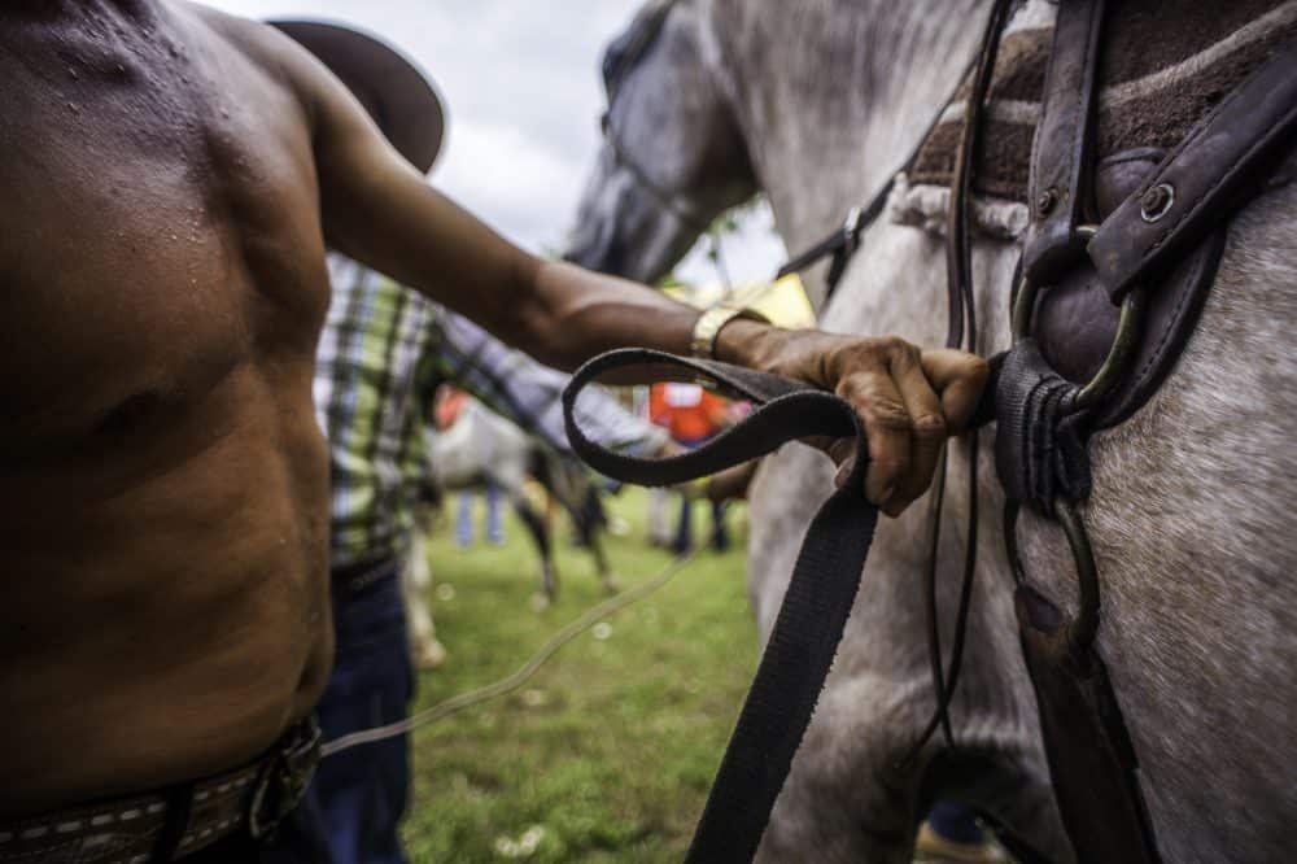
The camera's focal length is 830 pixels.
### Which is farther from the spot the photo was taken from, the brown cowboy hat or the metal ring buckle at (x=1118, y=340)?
The brown cowboy hat.

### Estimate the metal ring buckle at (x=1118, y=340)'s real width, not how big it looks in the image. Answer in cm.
8.9 cm.

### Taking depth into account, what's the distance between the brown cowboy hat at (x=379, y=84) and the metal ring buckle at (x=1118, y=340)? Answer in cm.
110.3 cm.

